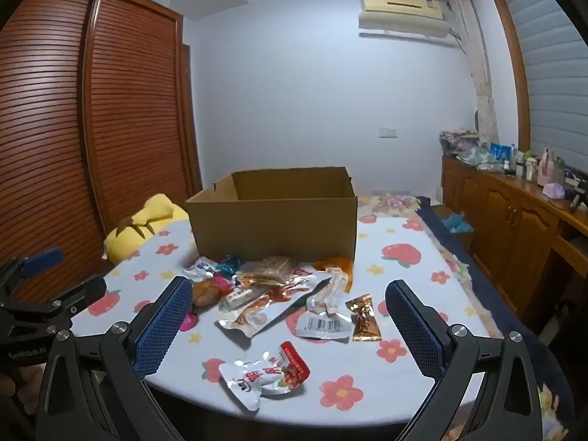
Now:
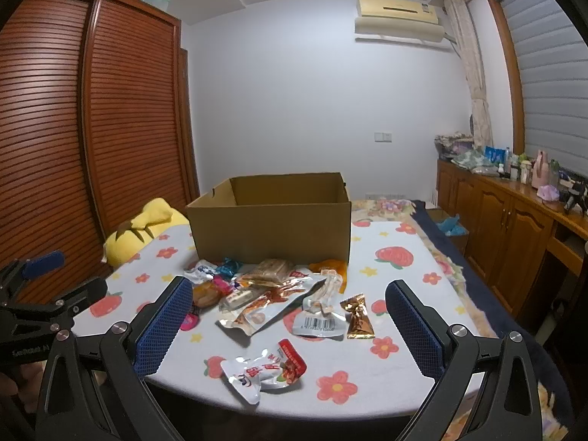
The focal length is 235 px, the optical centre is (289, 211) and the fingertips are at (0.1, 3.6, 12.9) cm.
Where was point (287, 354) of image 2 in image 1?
[289, 358]
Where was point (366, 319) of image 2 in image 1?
[372, 320]
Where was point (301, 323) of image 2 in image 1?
[304, 324]
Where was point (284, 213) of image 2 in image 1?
[287, 208]
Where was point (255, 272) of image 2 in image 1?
[257, 269]
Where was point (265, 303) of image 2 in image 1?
[267, 303]
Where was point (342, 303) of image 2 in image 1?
[348, 303]
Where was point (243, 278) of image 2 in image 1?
[244, 276]
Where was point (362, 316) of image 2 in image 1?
[368, 317]
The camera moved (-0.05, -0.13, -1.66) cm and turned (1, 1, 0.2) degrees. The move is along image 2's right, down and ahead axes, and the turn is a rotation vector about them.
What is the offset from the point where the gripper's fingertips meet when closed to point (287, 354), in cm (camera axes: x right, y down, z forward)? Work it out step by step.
Match in image 1: (289, 358)
Lens distortion: noticeable, but triangulation still works here
Corrected for the turn = (289, 358) rotated by (-1, -1, -0.2) degrees = (285, 364)
Parallax in y = 364 - 354 = 10 px
Pixels from centre = 364 - 211 = 153 px
Depth = (focal length * move down - pixels from centre * move ahead) / parallax = (235 * (-0.13) - 153 * (-1.66)) / 10 = (-30.55 - (-253.98)) / 10 = 223.43 / 10 = 22.3 cm
Right of the camera ≈ -0.2 cm
Down from the camera ≈ 15.8 cm
From the fingertips = (right, down, depth) - fingertips = (-0.2, 15.8, 22.3) - (0.1, 3.6, 12.9) = (-0.3, 12.2, 9.4) cm
Between the fingers? no
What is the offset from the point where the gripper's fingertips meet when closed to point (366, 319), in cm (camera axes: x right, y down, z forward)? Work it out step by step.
Match in image 1: (372, 320)
Lens distortion: too large to triangulate
Depth ≈ 27.0 cm
Right of the camera ≈ 10.0 cm
Down from the camera ≈ 14.1 cm
From the fingertips = (right, down, depth) - fingertips = (10.0, 14.1, 27.0) - (0.1, 3.6, 12.9) = (9.9, 10.5, 14.1) cm
Between the fingers? no
